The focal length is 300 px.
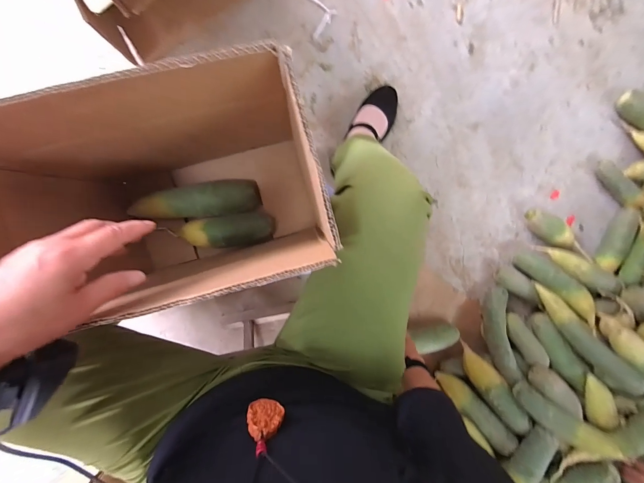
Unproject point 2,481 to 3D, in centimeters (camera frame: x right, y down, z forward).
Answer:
(-86.6, 65.2, 80.7)

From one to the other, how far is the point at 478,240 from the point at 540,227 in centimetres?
14.0

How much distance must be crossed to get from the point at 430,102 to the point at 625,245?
1.976 ft

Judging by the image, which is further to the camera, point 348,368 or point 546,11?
point 546,11

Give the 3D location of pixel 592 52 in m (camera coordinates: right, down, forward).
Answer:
(0.679, -0.476, 0.748)

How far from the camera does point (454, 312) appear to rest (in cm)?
78.7

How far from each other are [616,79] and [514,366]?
29.70 inches

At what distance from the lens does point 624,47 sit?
0.74 meters

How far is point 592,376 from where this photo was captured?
2.191 feet

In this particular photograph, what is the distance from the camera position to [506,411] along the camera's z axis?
0.67m

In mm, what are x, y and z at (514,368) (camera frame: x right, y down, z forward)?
(448, 297, 691)

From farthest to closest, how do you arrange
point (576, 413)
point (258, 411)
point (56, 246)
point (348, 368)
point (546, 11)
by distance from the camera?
point (546, 11) > point (576, 413) > point (348, 368) > point (258, 411) > point (56, 246)

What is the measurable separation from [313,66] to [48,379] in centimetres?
72.0

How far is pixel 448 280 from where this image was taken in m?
0.78

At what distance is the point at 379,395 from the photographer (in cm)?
39.6

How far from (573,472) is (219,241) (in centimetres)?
87.6

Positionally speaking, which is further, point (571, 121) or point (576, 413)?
point (571, 121)

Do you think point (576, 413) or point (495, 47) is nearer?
point (576, 413)

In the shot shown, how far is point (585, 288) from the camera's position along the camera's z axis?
0.70 metres

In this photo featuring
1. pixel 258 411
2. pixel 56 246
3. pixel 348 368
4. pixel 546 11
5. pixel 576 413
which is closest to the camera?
pixel 56 246

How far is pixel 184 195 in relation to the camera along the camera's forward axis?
51.4 cm

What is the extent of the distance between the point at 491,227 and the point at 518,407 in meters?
0.42

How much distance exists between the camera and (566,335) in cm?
69.5
